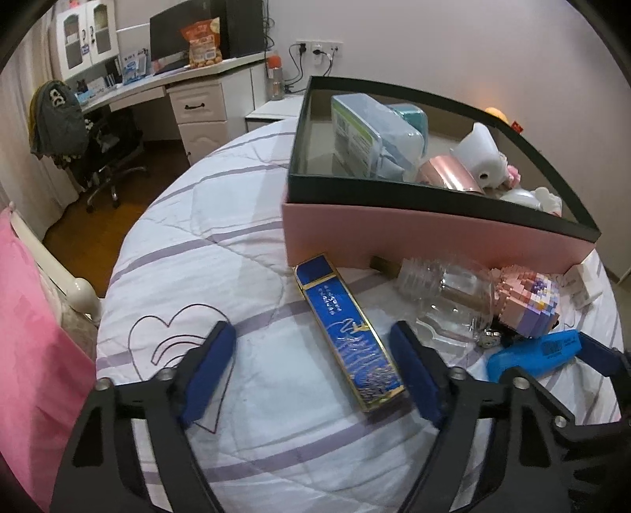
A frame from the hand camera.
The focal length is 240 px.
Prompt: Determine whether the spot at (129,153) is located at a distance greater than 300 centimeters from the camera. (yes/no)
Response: No

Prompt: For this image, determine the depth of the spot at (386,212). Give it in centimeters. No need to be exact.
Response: 11 centimeters

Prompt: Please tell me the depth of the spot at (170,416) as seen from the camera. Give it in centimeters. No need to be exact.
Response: 5 centimeters

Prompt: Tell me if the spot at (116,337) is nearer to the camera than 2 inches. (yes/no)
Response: No

